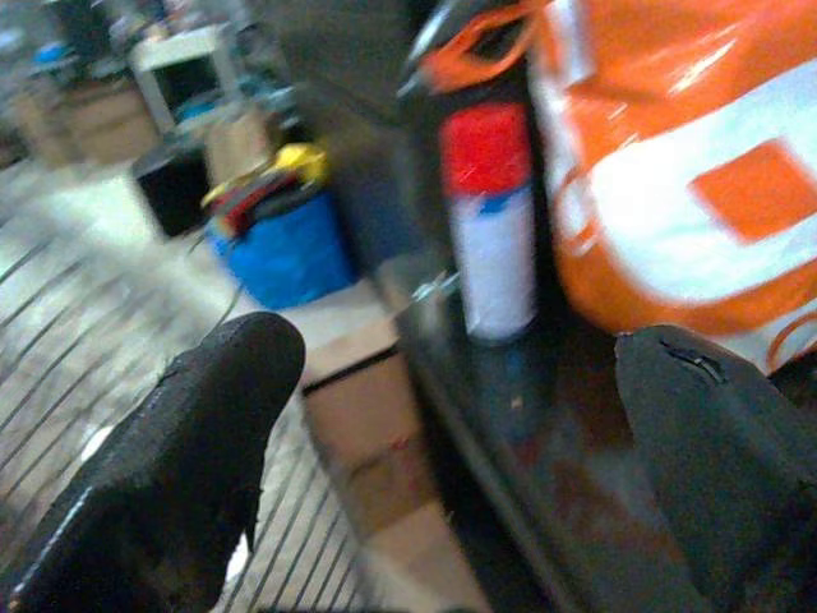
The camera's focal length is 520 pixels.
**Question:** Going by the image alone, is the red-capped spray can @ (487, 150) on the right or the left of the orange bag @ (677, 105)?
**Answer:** Left

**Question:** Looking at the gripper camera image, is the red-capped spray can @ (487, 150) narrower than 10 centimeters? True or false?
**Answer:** True

